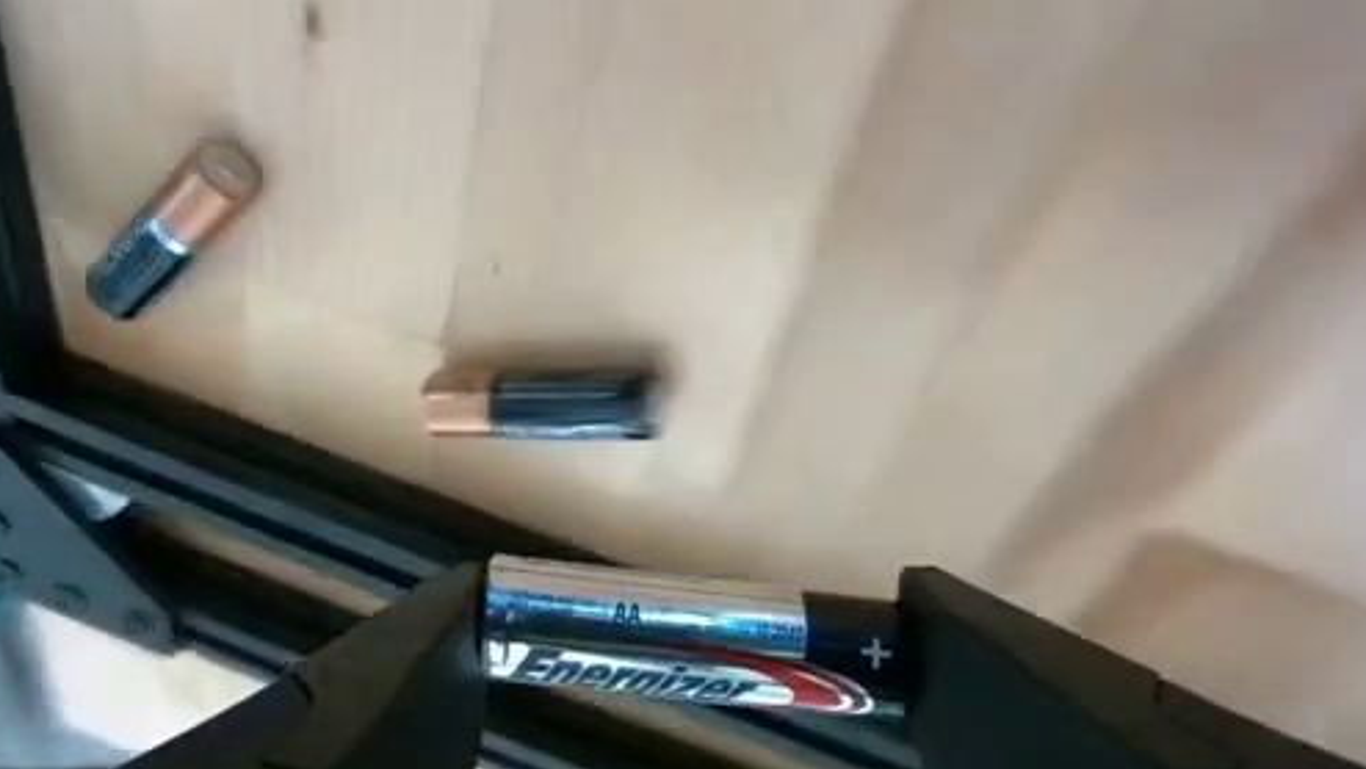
| the black-and-copper battery located at (203, 197) - width | 1.2 cm |
| object length the silver battery located at (559, 604) | 3.5 cm |
| estimated depth of the silver battery located at (559, 604) | 9.9 cm |
